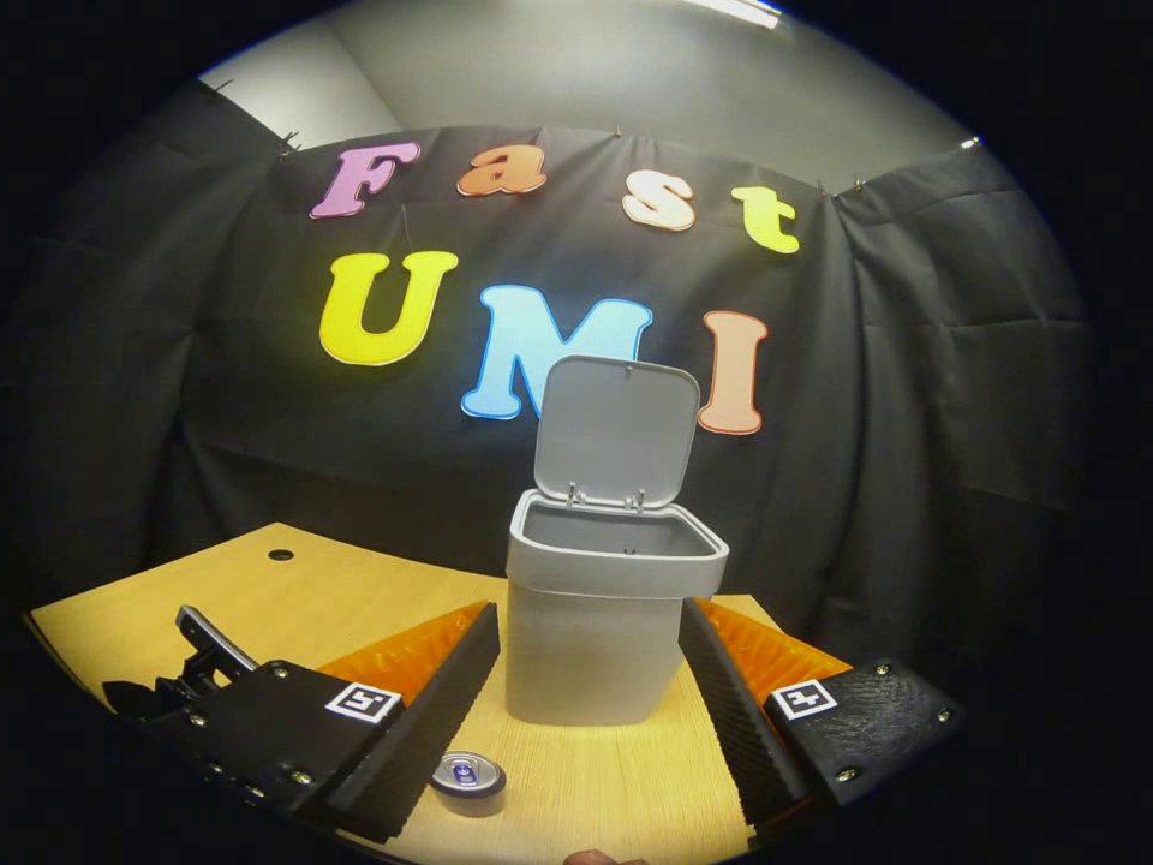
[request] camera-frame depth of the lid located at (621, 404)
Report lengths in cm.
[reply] The lid located at (621, 404) sits about 46.1 cm away.
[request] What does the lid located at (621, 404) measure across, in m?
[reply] It's about 0.195 m across.
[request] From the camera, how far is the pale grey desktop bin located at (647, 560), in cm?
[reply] Looks like 27.4 cm.
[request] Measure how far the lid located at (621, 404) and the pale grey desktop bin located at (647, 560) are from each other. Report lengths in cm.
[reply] Around 24.1 cm, point to point.
